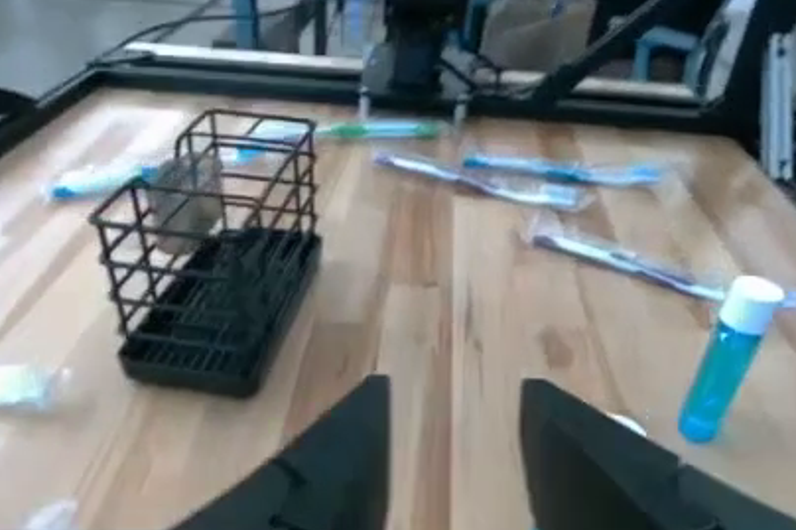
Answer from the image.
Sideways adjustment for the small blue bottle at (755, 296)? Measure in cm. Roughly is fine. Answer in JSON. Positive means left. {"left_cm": -16}
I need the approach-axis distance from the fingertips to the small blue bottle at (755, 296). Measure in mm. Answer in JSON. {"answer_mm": 183}
